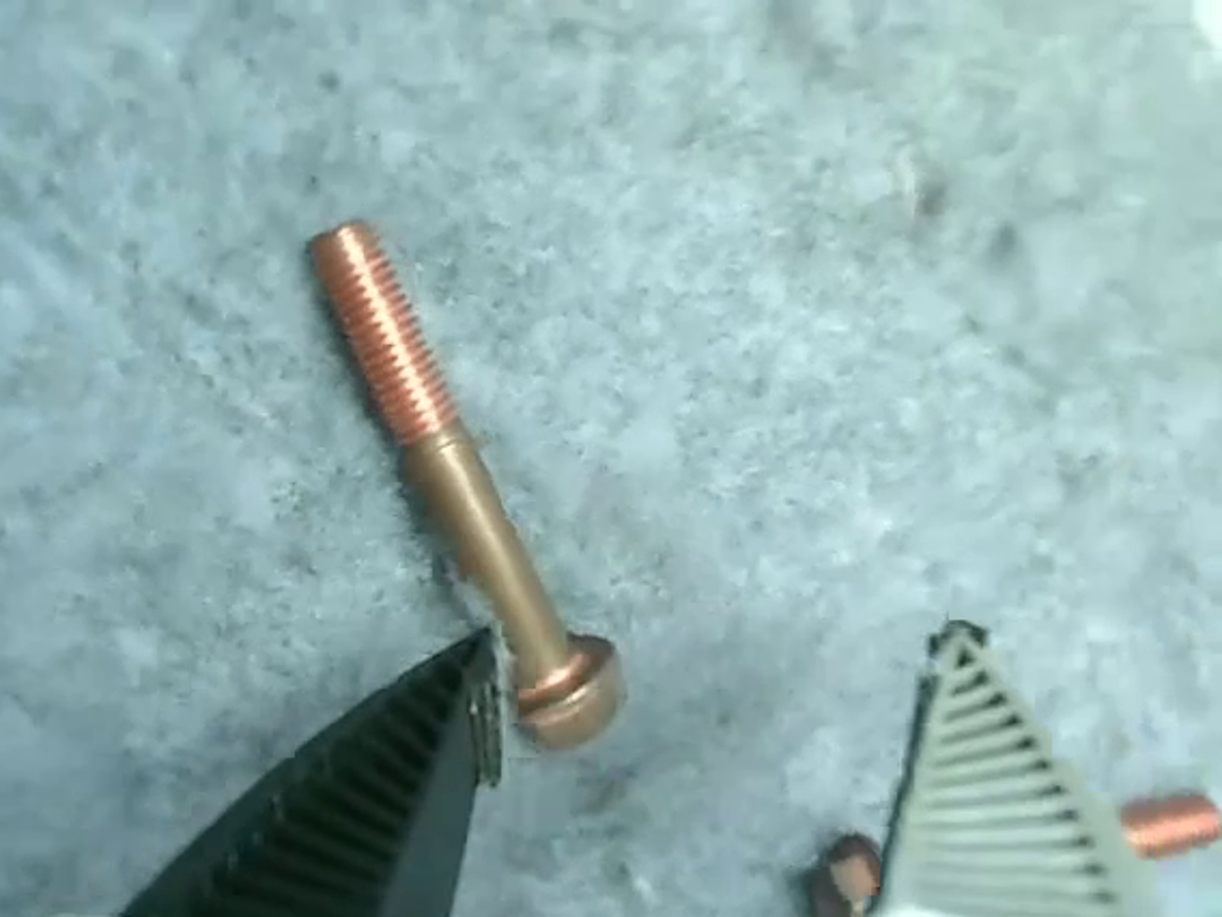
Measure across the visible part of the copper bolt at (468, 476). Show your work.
True size: about 7.5 cm
Edge pixels: (351, 224), (590, 737)
Size in pixels = sqrt((590 - 351)^2 + (737 - 224)^2) = 566 px
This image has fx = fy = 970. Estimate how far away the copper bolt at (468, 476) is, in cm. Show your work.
Distance = focal length * true size / size in pixels = 970 * 7.5 / 566 = 12.9 cm
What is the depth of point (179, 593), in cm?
13.4
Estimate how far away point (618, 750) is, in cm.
15.2
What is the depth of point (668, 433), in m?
0.14
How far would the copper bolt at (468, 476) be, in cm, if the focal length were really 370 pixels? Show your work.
Distance = focal length * true size / size in pixels = 370 * 7.5 / 566 = 4.9 cm
